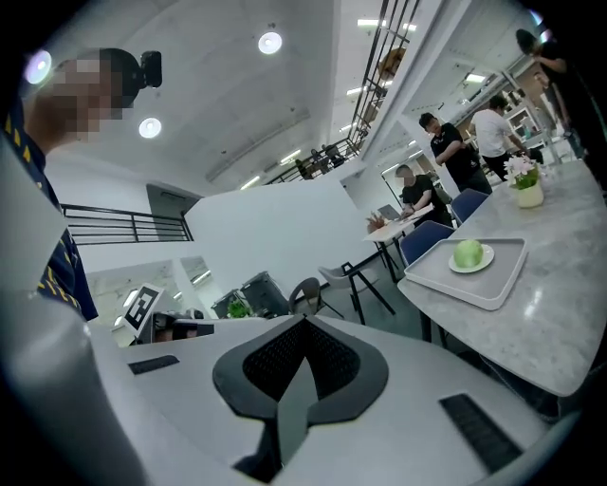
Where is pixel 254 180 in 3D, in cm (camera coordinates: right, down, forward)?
(-273.2, -365.2, 715.2)

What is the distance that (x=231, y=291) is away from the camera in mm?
2812

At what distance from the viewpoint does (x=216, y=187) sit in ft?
20.238

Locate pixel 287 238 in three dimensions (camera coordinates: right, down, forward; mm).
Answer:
(-382, -206, 3184)

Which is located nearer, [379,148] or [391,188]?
[379,148]

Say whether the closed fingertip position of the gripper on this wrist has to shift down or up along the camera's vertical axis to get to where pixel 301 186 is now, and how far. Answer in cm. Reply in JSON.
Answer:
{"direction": "up", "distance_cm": 148.1}

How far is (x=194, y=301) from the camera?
256.9 centimetres

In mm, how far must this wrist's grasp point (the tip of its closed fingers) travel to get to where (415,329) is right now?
1399

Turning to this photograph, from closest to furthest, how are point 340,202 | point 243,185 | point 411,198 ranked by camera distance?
point 411,198, point 340,202, point 243,185

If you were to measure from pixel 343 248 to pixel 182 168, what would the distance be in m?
6.354

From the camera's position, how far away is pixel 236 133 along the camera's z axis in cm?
439.2

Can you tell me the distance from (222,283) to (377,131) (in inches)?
222.84

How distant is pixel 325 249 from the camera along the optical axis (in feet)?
10.396

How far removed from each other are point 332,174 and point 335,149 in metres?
1.287

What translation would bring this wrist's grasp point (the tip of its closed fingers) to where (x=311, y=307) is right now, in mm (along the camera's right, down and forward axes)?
(94, 726, 1709)

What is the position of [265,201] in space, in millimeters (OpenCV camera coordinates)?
(-930, -1080, 3197)

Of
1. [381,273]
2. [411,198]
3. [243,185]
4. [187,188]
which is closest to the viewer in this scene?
[411,198]

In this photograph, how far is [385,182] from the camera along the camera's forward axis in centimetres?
559.4

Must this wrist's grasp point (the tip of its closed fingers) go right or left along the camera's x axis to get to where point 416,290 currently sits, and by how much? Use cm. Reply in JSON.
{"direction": "right", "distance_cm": 39.8}

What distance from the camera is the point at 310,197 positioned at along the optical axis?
10.395 ft

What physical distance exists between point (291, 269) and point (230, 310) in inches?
74.62

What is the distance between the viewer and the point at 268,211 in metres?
3.194

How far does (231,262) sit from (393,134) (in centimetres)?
562.9

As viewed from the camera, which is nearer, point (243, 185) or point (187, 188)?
point (187, 188)

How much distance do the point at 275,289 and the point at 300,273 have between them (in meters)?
0.683

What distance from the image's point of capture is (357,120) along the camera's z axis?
3.745m
